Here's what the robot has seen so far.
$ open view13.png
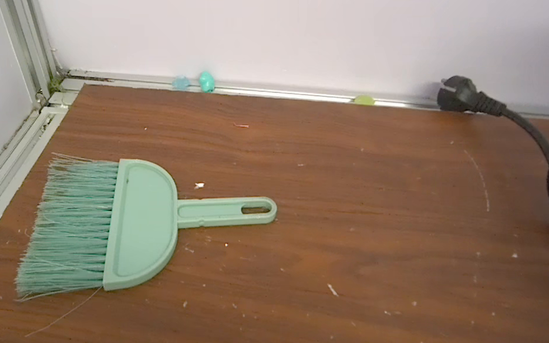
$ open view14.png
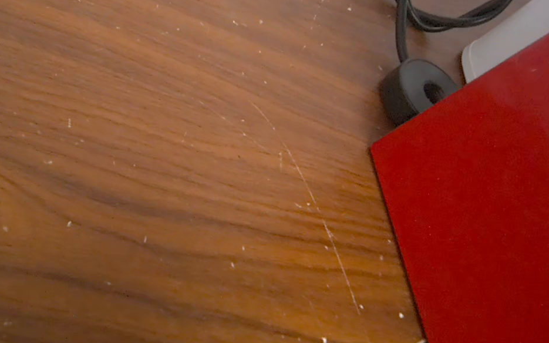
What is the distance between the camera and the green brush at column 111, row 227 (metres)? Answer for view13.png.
0.283 m

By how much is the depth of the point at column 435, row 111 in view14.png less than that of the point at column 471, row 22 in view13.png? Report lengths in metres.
0.202 m

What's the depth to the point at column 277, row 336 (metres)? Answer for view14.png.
0.188 m

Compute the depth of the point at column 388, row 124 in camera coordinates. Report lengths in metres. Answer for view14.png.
0.295 m

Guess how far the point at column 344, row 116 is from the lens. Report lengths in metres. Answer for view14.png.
0.273 m

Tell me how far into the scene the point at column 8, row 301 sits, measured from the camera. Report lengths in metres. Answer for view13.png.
0.247 m

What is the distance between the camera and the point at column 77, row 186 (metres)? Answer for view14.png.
0.160 m

